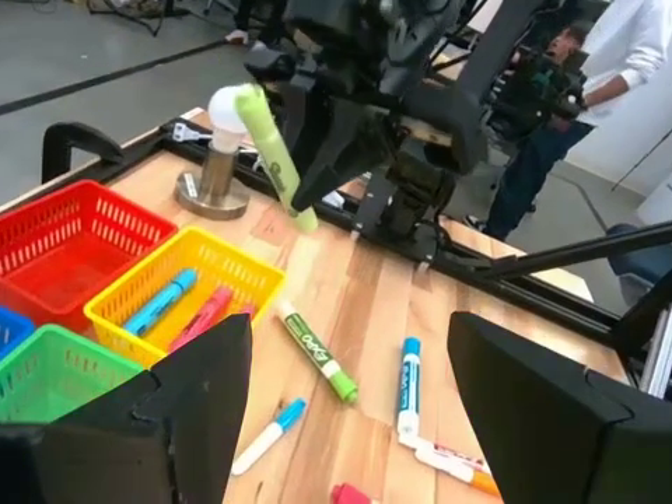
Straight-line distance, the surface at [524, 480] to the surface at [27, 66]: 132 inches.
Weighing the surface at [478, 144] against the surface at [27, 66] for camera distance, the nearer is the surface at [478, 144].
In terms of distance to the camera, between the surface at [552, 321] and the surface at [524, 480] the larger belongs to the surface at [552, 321].
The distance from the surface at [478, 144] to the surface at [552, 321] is 19 inches.
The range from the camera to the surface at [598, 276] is 97 inches.
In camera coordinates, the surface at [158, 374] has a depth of 3 inches.
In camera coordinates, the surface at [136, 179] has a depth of 23 inches.
